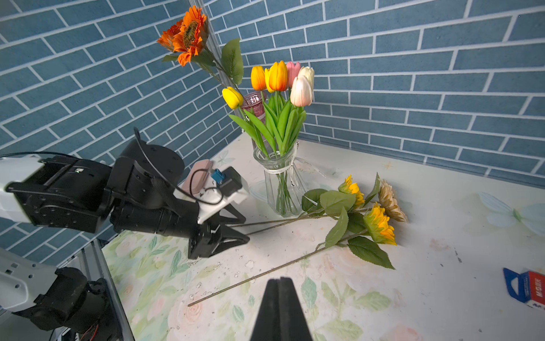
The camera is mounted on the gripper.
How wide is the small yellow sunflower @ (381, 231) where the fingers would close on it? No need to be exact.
0.04 meters.
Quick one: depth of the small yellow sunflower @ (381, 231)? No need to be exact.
0.37 meters.
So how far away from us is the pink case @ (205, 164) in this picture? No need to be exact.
0.77 meters.
